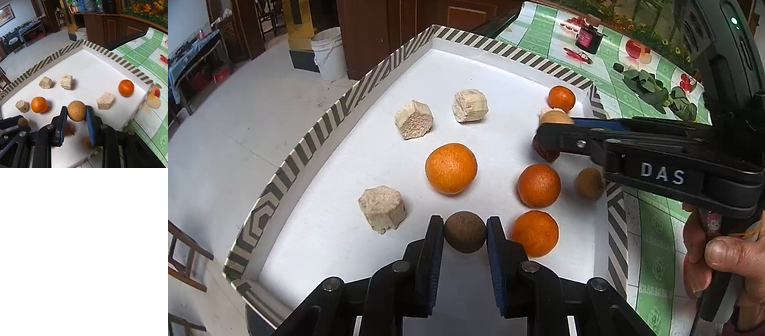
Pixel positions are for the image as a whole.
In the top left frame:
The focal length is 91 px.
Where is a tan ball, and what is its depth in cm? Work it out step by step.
Location: (76, 110)
Endpoints: (75, 121), (77, 100)
Size in the image = sqrt((77 - 75)^2 + (121 - 100)^2) = 21 px
Actual size ≈ 2.7 cm
Distance from the camera = focal length * actual size / size in the image = 91 * 2.7 / 21 = 11.7 cm
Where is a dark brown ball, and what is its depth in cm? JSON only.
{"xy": [23, 122], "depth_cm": 13.1}
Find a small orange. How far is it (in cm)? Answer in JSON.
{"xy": [126, 88], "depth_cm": 14.5}
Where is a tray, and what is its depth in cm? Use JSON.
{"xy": [103, 51], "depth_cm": 20.5}
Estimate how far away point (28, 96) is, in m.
0.203
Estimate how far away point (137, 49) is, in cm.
25.2
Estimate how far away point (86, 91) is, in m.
0.183
